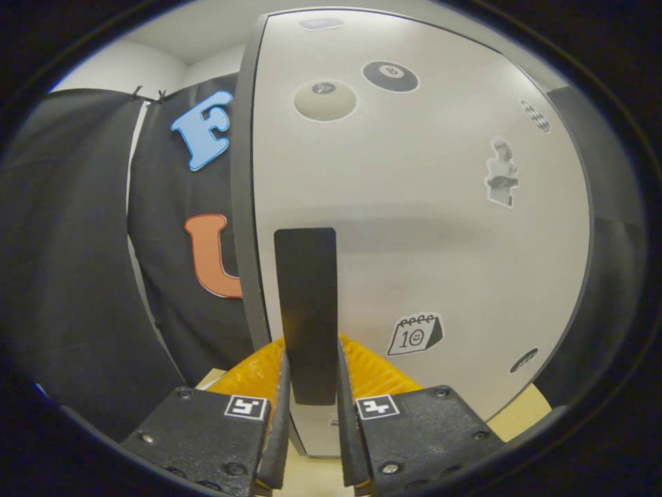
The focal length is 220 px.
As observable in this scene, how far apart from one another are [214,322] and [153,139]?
972 millimetres

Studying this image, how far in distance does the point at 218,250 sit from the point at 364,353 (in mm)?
713

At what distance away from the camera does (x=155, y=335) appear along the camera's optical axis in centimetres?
70.4

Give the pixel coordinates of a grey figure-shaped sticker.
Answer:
[503, 172]

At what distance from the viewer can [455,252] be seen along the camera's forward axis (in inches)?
5.66

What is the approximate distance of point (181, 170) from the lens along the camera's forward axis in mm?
667

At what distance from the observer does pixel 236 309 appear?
0.72 m

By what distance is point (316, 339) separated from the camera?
117mm

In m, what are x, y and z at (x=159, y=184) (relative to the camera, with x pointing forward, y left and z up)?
(0.668, 0.691, 0.307)

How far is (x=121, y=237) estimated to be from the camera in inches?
23.48

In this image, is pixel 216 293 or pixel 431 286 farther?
pixel 216 293

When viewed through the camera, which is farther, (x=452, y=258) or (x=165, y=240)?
(x=165, y=240)

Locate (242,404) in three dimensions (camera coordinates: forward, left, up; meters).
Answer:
(0.054, 0.029, -0.063)

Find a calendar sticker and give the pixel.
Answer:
[414, 335]

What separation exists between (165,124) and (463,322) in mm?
1211

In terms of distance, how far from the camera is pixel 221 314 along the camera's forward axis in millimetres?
717

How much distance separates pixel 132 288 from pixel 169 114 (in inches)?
36.56

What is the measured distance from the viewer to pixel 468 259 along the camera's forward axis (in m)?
0.14

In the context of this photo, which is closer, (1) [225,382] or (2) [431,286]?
(1) [225,382]
